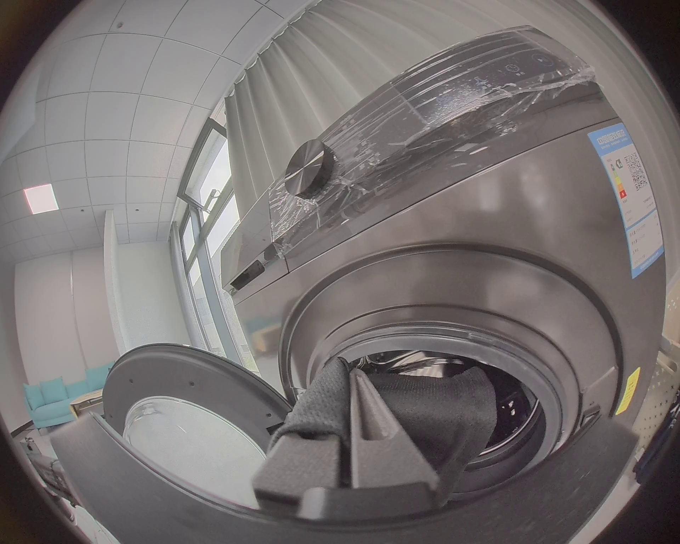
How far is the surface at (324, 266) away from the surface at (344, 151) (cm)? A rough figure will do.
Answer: 11 cm
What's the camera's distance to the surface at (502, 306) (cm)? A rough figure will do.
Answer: 11 cm
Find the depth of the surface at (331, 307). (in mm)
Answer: 196 mm
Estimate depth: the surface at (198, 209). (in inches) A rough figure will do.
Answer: 91 in
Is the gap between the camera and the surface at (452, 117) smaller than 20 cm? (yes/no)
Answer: yes
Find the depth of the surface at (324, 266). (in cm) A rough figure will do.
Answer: 18 cm
